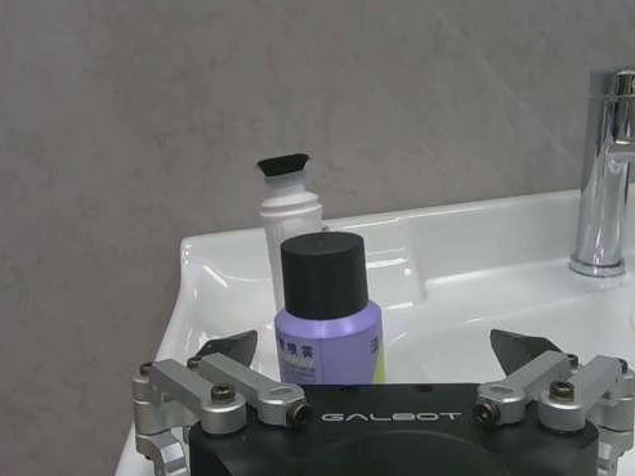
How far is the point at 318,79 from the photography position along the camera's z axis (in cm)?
47.0

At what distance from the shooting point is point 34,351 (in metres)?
0.488

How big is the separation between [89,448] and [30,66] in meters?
0.363

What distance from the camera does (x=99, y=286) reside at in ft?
1.585

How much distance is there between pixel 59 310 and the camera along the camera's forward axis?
483mm

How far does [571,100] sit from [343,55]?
24.9 centimetres

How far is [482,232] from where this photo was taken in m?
0.503

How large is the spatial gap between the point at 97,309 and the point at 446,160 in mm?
367

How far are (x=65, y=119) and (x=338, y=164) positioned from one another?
243 mm

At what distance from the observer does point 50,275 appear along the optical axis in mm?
475

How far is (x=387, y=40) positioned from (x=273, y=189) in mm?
239

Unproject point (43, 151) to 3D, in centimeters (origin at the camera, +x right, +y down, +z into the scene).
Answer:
(-23.6, -7.5, 44.9)

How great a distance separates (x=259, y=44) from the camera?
1.492 feet

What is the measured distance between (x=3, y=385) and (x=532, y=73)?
595mm

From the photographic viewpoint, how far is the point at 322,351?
0.190 m

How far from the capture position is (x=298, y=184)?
31.7cm

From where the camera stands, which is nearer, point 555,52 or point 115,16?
point 115,16

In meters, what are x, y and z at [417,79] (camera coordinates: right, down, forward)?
(0.098, -0.155, 0.484)

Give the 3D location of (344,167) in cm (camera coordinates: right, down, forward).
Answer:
(2.7, -6.9, 49.3)

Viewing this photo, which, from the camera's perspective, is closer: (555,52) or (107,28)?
(107,28)
